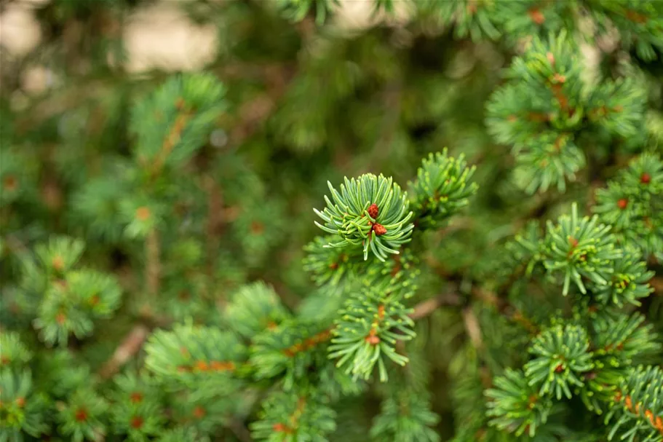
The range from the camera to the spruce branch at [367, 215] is 23 centimeters.
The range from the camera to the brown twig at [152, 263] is 35 centimeters.
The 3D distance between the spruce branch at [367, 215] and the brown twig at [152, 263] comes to 14 centimeters.
